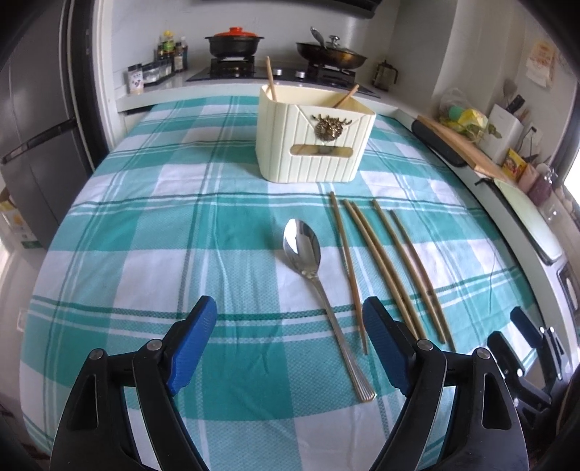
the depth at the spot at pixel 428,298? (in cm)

Depth: 22.5 centimeters.

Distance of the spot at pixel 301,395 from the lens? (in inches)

6.1 inches.

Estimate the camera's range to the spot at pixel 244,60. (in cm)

69.9 centimeters, roughly.

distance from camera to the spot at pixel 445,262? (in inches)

About 10.8 inches from the camera.

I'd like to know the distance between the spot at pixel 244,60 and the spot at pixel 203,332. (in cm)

100.5 centimeters

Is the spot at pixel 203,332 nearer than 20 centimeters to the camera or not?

yes

